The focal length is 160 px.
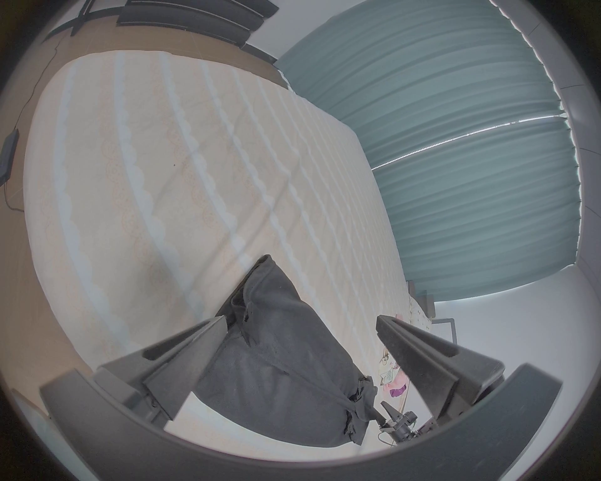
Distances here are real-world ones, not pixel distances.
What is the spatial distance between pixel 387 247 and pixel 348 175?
529 millimetres

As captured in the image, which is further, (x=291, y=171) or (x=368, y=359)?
(x=368, y=359)

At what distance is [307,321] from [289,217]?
0.566 feet

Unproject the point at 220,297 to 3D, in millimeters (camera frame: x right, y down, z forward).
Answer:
(-87, 62, 162)

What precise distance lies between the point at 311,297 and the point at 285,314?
0.264 ft

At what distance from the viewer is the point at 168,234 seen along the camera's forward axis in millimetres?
132

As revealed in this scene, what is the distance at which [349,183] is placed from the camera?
0.569 m

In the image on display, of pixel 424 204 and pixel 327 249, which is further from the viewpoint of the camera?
pixel 424 204

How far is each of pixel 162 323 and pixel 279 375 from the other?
156 mm

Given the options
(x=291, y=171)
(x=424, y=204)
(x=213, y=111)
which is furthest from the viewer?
(x=424, y=204)

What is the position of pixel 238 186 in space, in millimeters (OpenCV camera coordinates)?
(-85, -75, 210)

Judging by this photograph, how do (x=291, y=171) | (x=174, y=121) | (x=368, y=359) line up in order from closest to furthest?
1. (x=174, y=121)
2. (x=291, y=171)
3. (x=368, y=359)

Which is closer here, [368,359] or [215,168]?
[215,168]

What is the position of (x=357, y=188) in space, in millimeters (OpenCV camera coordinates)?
(242, -217, 642)

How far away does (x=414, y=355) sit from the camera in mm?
52

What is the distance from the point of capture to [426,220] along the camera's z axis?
51.49 inches

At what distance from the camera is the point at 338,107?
1256 millimetres

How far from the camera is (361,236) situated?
1.752 feet

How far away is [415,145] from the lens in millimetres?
1083

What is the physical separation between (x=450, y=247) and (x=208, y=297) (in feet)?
6.388

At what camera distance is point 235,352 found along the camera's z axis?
14.8 cm

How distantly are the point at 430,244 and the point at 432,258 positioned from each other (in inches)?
6.71

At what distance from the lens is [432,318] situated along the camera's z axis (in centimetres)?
134.9
